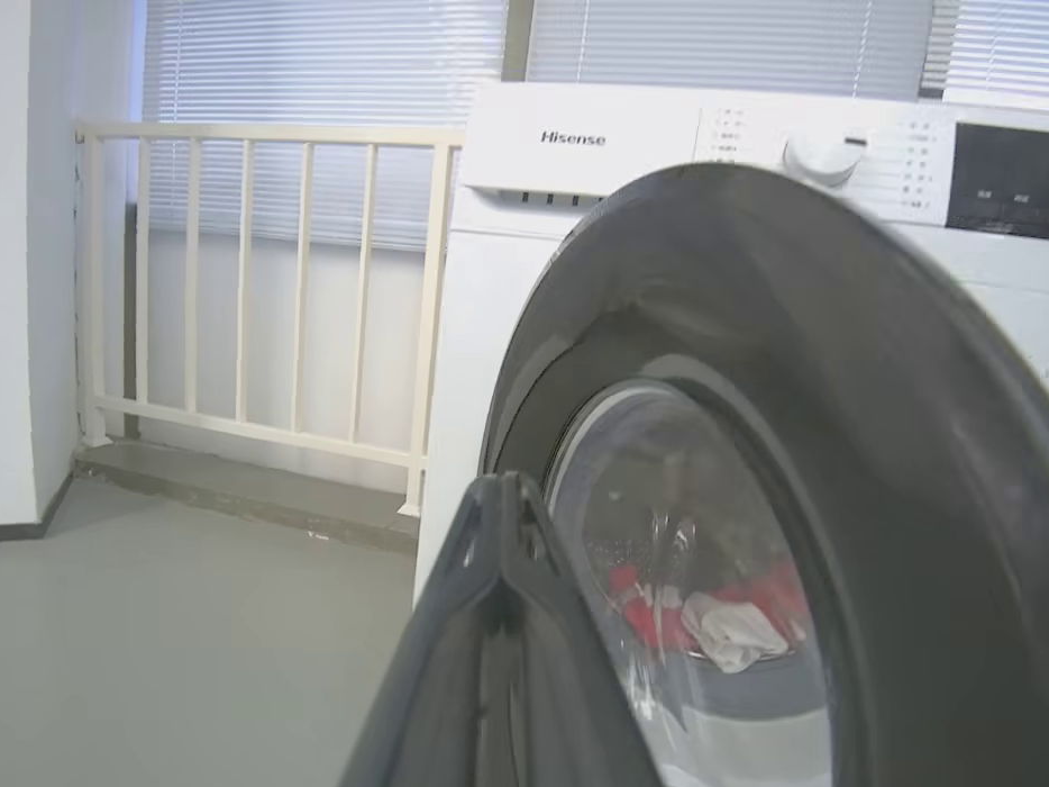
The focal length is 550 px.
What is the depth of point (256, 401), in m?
1.386
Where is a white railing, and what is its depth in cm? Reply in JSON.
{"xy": [156, 133], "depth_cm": 127.6}
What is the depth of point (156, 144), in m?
1.320
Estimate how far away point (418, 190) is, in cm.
121.2
